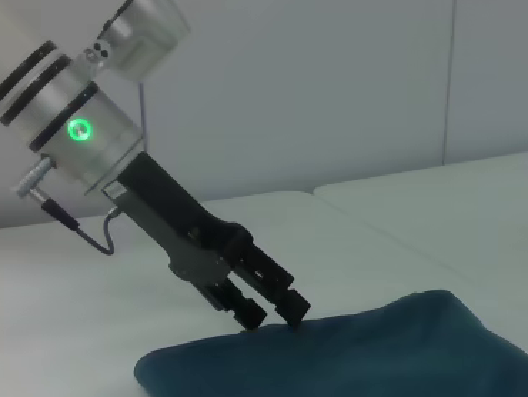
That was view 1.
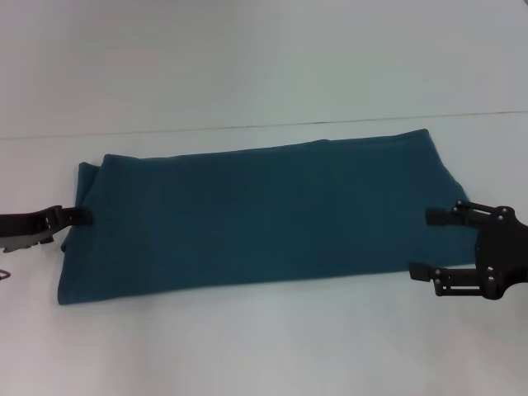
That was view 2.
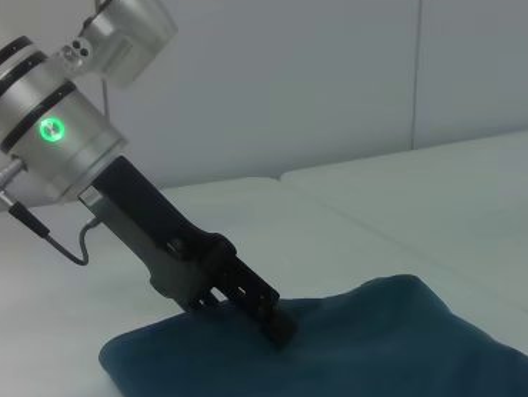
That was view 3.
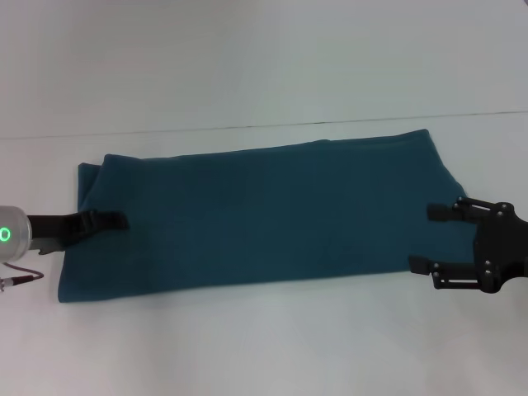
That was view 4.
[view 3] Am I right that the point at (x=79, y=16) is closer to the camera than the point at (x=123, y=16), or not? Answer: no
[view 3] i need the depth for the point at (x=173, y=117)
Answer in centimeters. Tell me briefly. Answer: I'd say 95.8 centimetres.
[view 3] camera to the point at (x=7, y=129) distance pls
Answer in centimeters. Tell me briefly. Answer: The camera is 52.1 centimetres from the point at (x=7, y=129).
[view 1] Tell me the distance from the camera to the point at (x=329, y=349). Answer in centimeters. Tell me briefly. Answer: I'd estimate 60.6 centimetres.
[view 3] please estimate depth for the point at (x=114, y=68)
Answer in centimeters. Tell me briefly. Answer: Somewhere near 59.5 centimetres.
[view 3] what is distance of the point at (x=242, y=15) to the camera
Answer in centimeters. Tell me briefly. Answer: 95.7 centimetres or so.
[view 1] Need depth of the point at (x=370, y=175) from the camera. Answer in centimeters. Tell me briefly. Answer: Roughly 107.0 centimetres from the viewpoint.
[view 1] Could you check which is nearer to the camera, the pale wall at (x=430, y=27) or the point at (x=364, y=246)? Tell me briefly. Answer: The nearer one is the point at (x=364, y=246).
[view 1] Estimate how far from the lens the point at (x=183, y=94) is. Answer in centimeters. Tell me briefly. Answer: About 94.2 centimetres from the camera.
